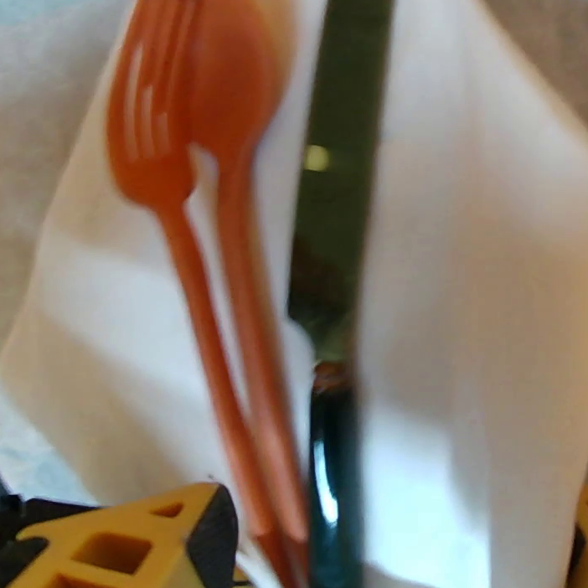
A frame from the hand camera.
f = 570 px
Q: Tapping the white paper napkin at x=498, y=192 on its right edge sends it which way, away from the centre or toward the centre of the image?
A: Toward the centre
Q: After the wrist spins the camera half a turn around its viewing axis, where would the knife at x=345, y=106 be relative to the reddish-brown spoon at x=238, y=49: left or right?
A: Left
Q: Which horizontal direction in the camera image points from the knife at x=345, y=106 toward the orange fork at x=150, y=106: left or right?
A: Left
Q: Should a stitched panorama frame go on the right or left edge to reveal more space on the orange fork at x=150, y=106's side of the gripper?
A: Left
